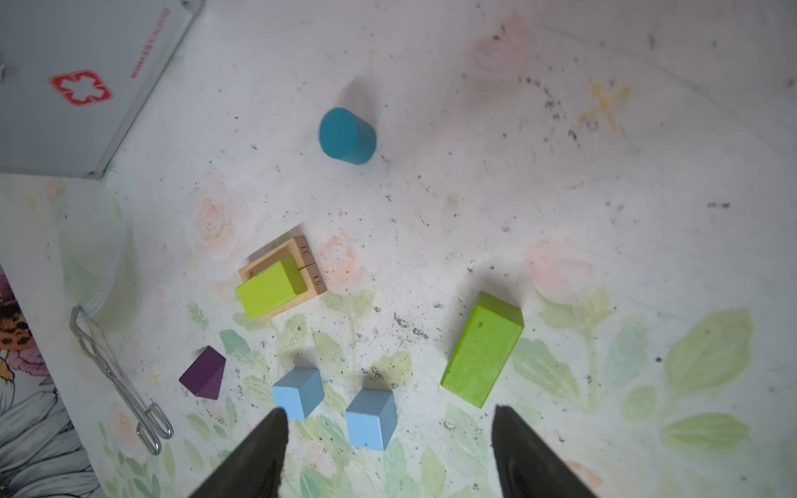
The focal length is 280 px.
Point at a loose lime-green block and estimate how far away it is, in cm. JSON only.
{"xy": [482, 349], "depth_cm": 17.3}
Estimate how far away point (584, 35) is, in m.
0.15
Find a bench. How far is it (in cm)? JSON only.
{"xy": [646, 172], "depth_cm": 15.3}
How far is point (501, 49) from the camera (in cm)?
16.8
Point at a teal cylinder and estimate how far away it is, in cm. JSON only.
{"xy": [347, 136], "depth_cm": 18.1}
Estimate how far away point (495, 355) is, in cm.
17.1
